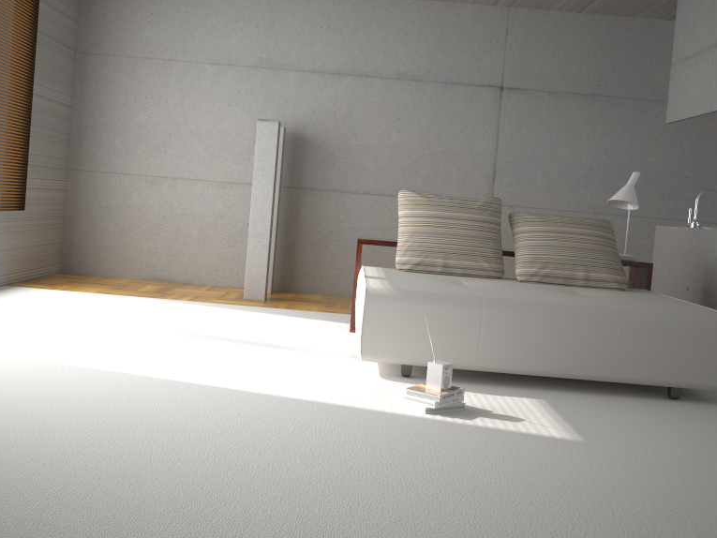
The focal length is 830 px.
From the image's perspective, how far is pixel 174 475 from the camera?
2852mm

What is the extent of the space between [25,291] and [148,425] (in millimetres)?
4130

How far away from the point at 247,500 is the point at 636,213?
22.8 feet

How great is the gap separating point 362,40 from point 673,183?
11.7ft

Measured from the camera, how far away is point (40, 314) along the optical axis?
593 cm

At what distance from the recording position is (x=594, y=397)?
472 centimetres

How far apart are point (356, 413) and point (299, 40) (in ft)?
18.2

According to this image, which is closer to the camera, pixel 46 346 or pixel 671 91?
pixel 46 346

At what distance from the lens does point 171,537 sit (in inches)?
92.5

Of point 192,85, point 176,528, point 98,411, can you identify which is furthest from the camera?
point 192,85

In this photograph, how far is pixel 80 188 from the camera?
8614 millimetres

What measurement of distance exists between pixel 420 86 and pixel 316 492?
6.37 metres

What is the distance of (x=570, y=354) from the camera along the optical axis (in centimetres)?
474

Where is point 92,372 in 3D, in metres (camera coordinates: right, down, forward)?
(-1.37, 0.53, 4.27)

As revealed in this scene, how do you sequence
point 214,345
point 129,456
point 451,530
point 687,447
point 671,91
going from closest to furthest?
point 451,530
point 129,456
point 687,447
point 214,345
point 671,91

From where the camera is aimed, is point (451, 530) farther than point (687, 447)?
No

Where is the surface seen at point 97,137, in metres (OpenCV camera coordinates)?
(-2.73, -1.38, 8.57)

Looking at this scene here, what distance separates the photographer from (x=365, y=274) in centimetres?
548

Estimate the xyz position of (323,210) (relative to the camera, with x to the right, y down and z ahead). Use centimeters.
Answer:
(-36, -61, 865)

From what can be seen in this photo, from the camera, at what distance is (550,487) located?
3.08 m

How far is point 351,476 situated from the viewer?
118 inches

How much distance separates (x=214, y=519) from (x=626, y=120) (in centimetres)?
727

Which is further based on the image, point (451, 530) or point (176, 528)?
point (451, 530)
